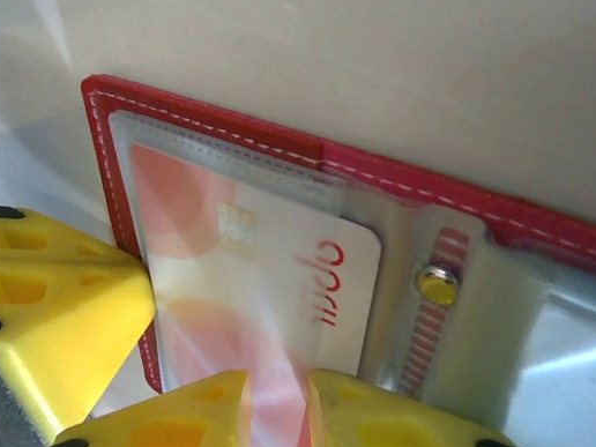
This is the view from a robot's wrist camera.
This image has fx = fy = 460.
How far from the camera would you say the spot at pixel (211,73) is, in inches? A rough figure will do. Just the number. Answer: 3
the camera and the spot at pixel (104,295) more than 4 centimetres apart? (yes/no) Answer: Yes
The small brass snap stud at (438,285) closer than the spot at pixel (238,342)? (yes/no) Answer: Yes
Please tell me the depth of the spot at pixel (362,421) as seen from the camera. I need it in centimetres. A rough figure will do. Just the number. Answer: 7
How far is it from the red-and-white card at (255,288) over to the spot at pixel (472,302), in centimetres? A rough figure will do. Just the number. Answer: 4
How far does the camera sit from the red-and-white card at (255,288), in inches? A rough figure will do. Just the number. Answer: 4
